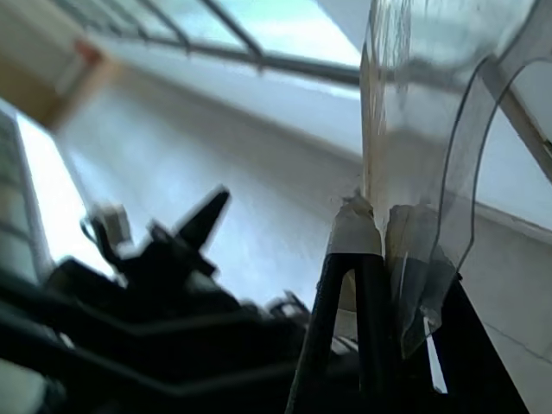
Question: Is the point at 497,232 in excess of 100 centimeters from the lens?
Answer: Yes.

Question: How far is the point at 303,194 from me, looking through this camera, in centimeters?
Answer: 264.1 centimeters.

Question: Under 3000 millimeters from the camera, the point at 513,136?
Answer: Yes.

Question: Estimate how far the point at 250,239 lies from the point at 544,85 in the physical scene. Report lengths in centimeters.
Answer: 192.4 centimeters.

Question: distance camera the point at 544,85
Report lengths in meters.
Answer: 0.989 meters.

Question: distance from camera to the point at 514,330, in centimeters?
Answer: 152.0 centimeters.

